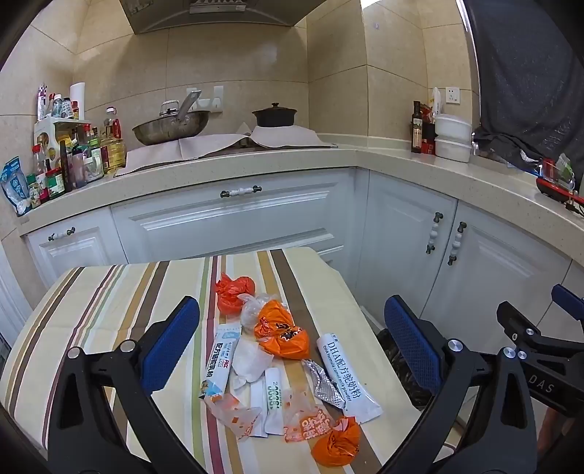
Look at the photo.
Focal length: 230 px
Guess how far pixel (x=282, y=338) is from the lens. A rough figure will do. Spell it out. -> eleven inches
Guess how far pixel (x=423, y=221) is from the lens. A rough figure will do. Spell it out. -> twenty-two inches
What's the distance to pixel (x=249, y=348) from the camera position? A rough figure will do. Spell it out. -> ten inches
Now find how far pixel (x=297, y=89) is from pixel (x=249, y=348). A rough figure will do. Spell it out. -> fifty inches
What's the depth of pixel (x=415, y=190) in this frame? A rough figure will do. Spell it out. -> twenty-two inches
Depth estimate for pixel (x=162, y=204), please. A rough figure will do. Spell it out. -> twenty-one inches
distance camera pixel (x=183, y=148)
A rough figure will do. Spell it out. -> twenty-four inches
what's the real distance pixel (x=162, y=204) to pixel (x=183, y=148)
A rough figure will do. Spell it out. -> eight inches
